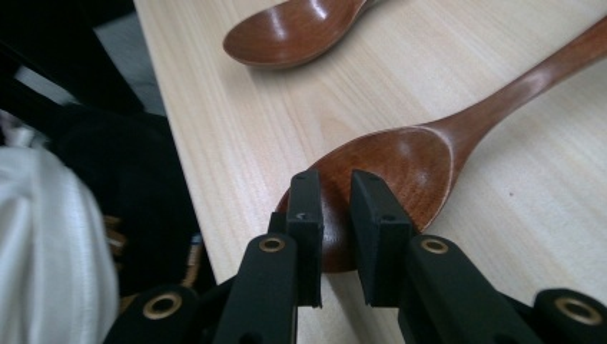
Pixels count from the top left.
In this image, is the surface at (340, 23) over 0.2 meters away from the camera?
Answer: Nope
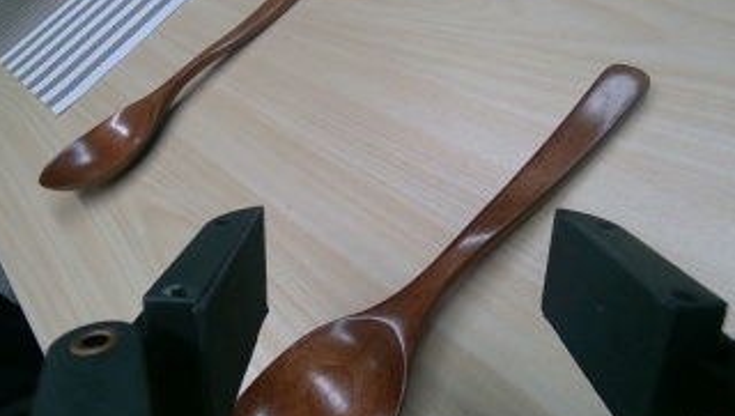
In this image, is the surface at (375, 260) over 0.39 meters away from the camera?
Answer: Nope
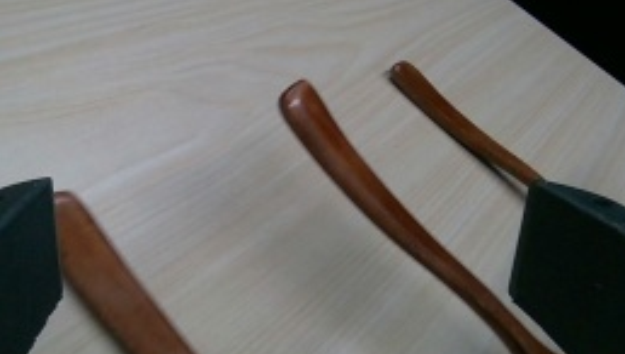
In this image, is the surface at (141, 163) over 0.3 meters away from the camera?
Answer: Nope
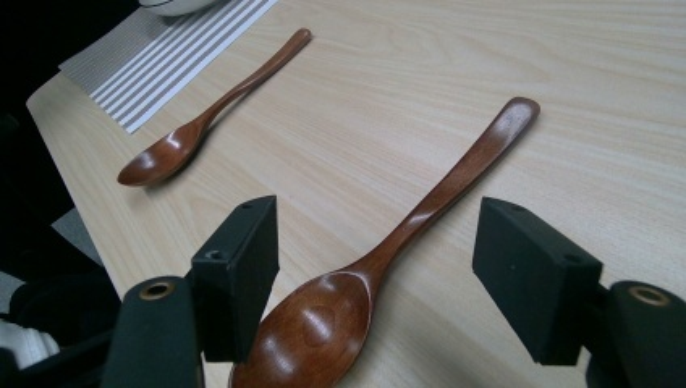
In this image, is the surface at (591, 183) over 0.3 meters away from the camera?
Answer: Nope
